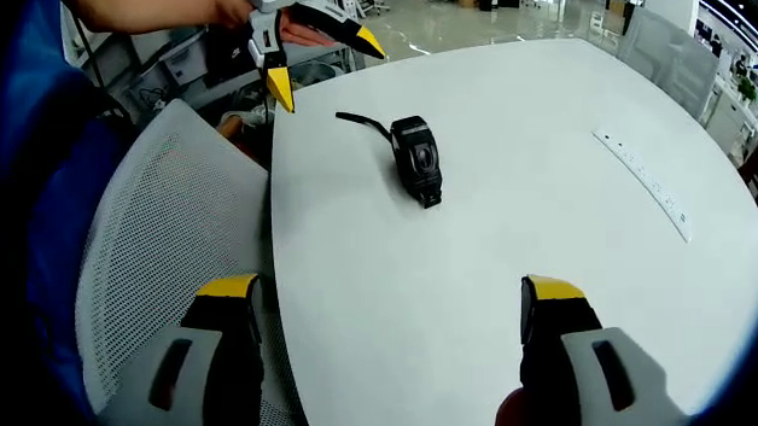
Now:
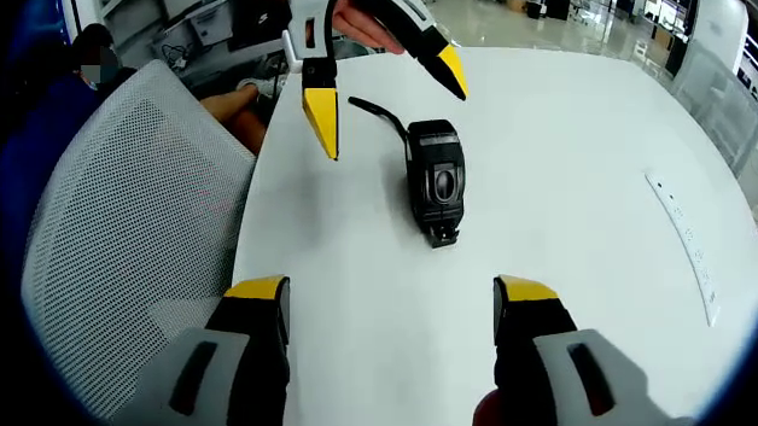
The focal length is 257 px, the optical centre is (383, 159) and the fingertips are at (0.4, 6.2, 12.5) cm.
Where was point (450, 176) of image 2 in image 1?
[427, 152]
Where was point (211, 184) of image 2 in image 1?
[237, 198]
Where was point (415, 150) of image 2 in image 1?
[400, 139]
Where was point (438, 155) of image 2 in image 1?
[416, 138]
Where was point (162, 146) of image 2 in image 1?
[193, 170]
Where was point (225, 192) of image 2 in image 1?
[249, 204]
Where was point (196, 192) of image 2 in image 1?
[225, 205]
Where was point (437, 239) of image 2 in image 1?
[426, 201]
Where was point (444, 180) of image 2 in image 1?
[423, 154]
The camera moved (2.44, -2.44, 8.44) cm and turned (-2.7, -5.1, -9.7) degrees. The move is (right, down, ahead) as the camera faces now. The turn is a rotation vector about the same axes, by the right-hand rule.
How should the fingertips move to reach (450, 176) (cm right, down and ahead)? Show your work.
Same point in image 1: (427, 152)
Lens distortion: small
Corrected for the turn = (427, 152) rotated by (2.7, 5.1, 9.7) degrees = (453, 149)
Shift in y = 149 − 176 = -27 px
Pixels from centre = 149 − 159 = -10 px
Depth = (focal length × move down − pixels from centre × move ahead) ÷ shift = (257 × (-2.44) − (-10) × 8.44) ÷ (-27) = (-627.08 − (-84.4)) ÷ (-27) = -542.68 ÷ (-27) = 20.1 cm
Right of the camera ≈ 5.4 cm
Down from the camera ≈ 1.4 cm
From the fingertips = (right, down, depth) − fingertips = (5.4, 1.4, 20.1) − (0.4, 6.2, 12.5) = (5.0, -4.8, 7.6) cm
Between the fingers? no
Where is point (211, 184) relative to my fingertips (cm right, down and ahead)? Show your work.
Same point in image 1: (237, 198)
Lens distortion: too large to triangulate
Depth by eye ≈ 26.3 cm
Right of the camera ≈ -21.0 cm
Down from the camera ≈ 3.0 cm
From the fingertips = (right, down, depth) − fingertips = (-21.0, 3.0, 26.3) − (0.4, 6.2, 12.5) = (-21.4, -3.2, 13.8) cm
Between the fingers? no
